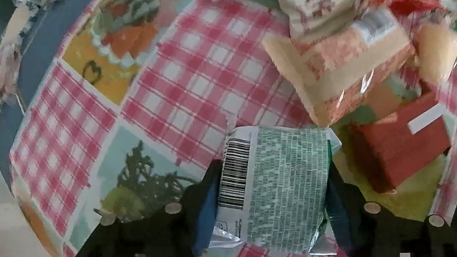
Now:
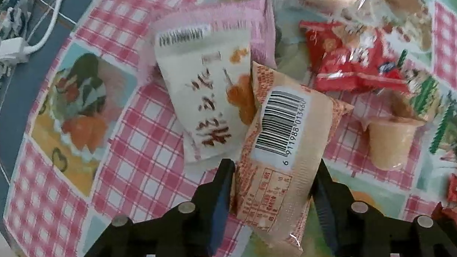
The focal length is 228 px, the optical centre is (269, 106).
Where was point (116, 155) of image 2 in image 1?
[163, 57]
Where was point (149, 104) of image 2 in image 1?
[207, 10]
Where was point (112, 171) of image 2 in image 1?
[155, 73]
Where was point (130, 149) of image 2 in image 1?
[181, 50]
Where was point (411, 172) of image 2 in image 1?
out of view
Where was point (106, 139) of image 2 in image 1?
[154, 43]
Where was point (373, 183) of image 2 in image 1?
hidden
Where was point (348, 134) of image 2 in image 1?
hidden
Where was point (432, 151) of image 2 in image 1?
out of view
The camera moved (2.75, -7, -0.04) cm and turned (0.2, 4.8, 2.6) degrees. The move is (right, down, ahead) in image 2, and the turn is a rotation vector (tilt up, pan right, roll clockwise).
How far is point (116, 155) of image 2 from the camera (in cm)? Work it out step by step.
Match in image 1: (163, 57)
Lens distortion: too large to triangulate
Depth ~ 14.5 cm
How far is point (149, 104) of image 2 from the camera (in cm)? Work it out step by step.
Match in image 1: (207, 10)
Lens distortion: too large to triangulate
Depth ~ 15.8 cm
